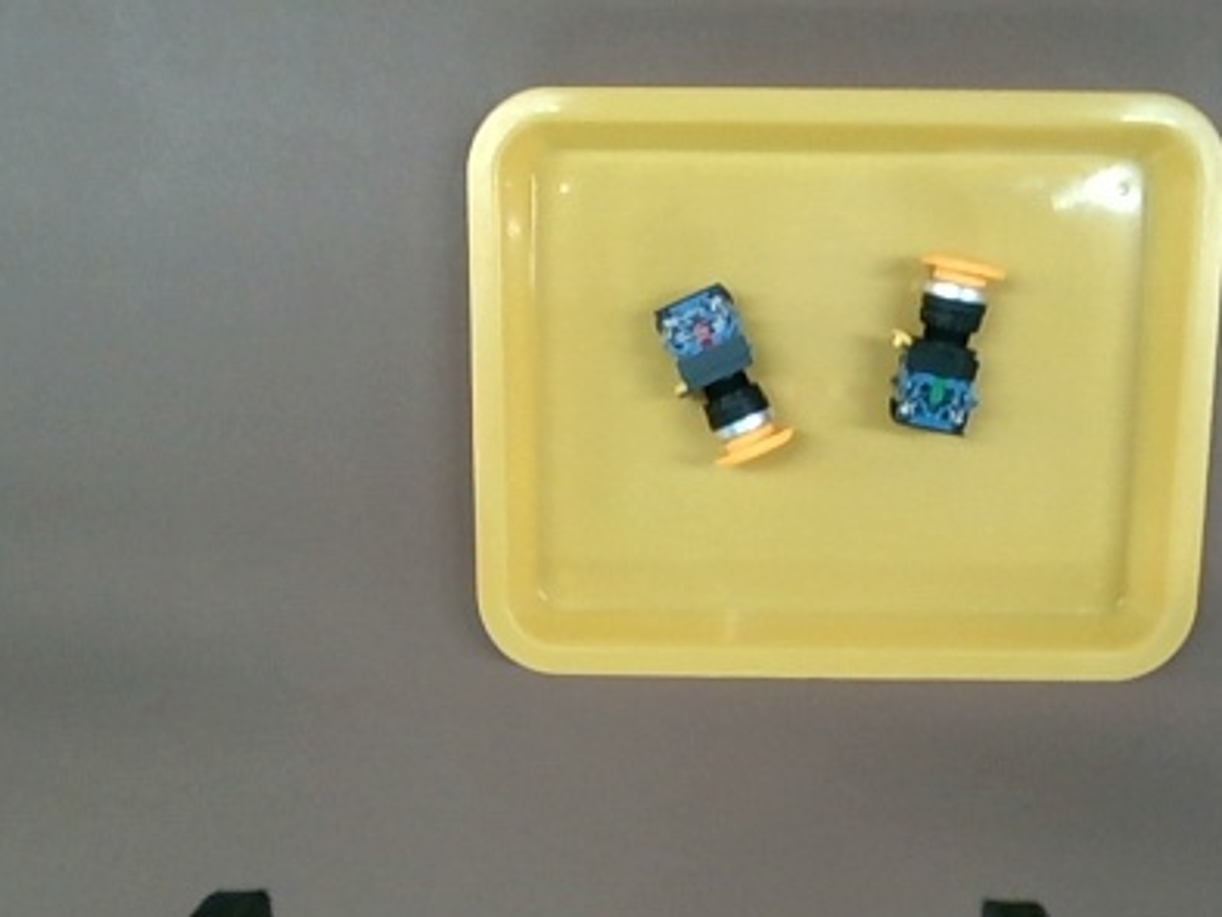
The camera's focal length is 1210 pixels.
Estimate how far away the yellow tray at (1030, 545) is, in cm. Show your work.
True size ≈ 32.9 cm
Edge pixels: (474, 383), (1211, 383)
Size in pixels = 1211 - 474 = 737 px
Distance from the camera = focal length × true size / size in pixels = 1210 × 32.9 / 737 = 54.0 cm
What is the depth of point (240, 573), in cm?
58.3
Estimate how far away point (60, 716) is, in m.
0.596
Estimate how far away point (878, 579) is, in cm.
57.9
